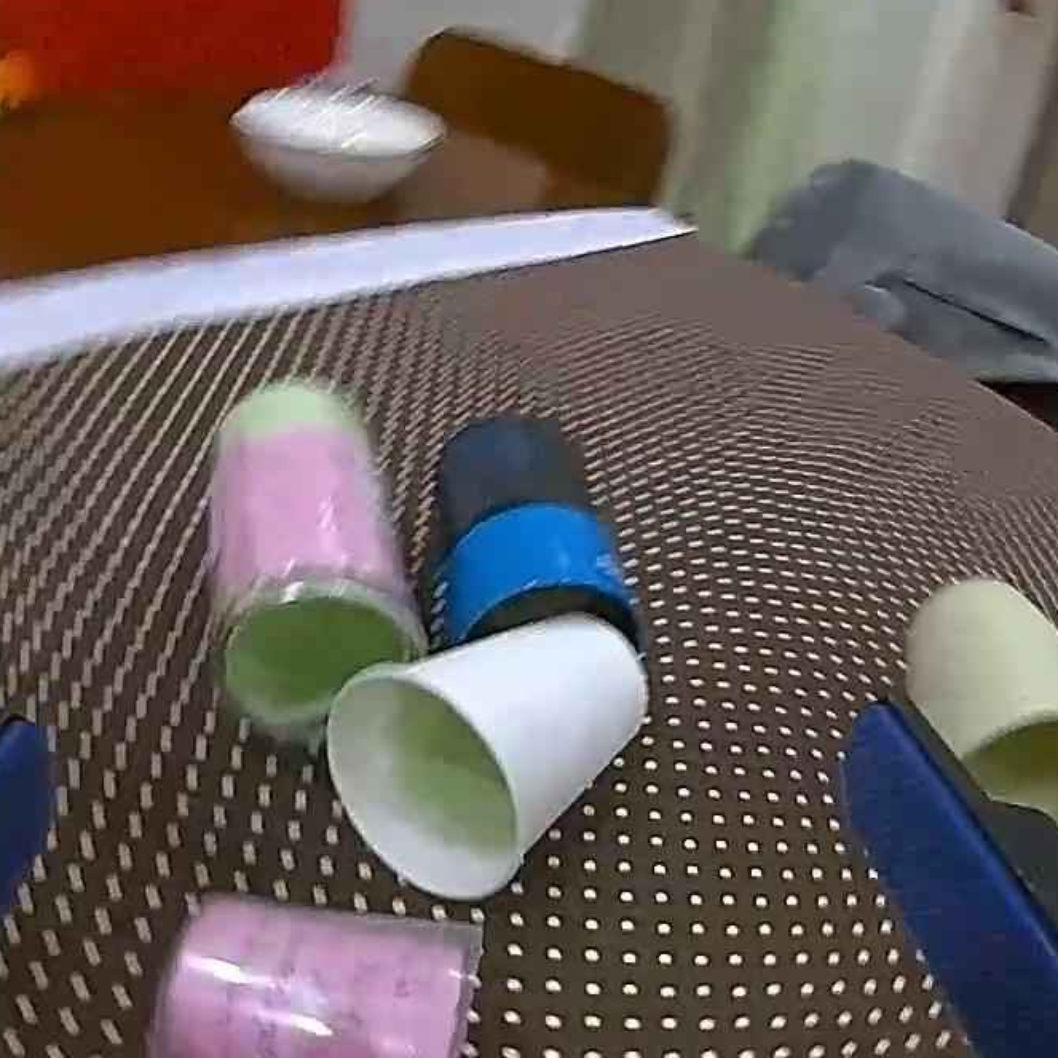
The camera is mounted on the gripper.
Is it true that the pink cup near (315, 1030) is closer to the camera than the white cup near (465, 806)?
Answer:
Yes
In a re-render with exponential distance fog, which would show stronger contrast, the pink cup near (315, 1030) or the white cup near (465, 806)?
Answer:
The pink cup
